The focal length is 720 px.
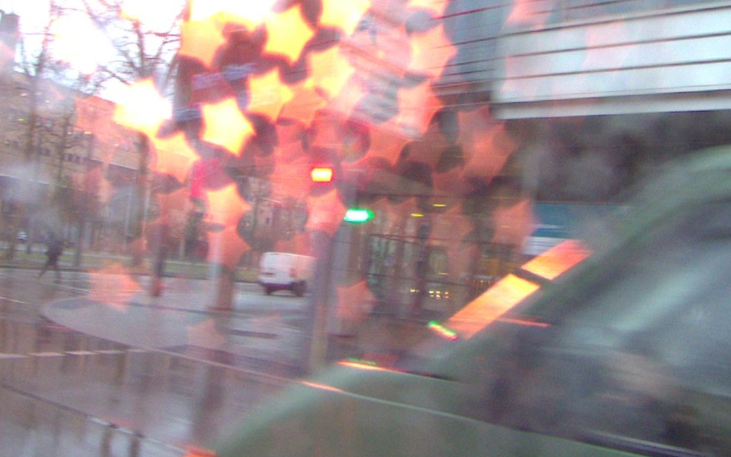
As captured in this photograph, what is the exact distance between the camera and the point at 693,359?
137 centimetres

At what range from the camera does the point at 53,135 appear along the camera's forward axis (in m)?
48.4

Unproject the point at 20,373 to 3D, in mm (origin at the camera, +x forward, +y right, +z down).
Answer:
(8115, -4096, 1648)

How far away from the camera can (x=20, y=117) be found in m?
47.1

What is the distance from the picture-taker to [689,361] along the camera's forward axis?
1251mm

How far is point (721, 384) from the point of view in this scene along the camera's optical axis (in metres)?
1.41

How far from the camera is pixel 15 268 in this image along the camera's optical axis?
1073 inches

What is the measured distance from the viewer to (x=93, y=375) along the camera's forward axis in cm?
879

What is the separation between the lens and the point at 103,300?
1957 centimetres

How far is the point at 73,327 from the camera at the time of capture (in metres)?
14.0
